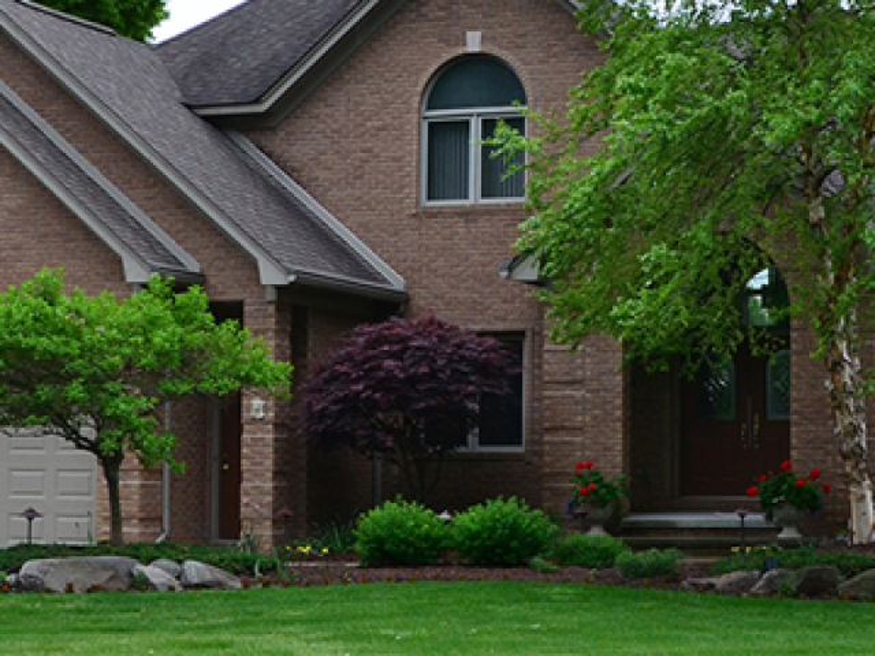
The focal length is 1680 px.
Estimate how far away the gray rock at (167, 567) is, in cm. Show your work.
Edges: (150, 562), (179, 577)
Physical size ≈ 31.4 cm
Size in pixels = √((179 - 150)² + (577 - 562)²) = 33 px
Distance = focal length × physical size / size in pixels = 1680 × 31.4 / 33 = 1598.5 cm
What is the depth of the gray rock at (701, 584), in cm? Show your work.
Edges: (682, 584), (715, 585)
Physical size ≈ 31.4 cm
Size in pixels = √((715 - 682)² + (585 - 584)²) = 33 px
Distance = focal length × physical size / size in pixels = 1680 × 31.4 / 33 = 1598.5 cm
